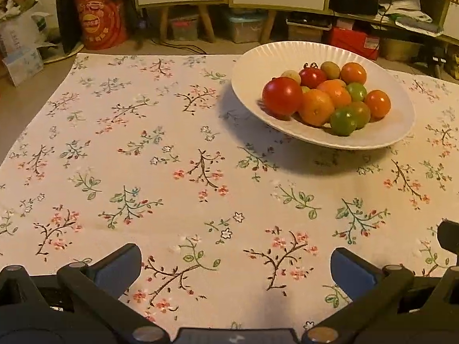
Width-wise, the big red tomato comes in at 1.5 in.
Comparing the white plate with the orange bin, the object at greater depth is the orange bin.
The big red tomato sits 10.2 in from the camera.
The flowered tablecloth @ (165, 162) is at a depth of 10.9 in.
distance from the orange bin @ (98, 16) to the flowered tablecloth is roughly 47.0 in
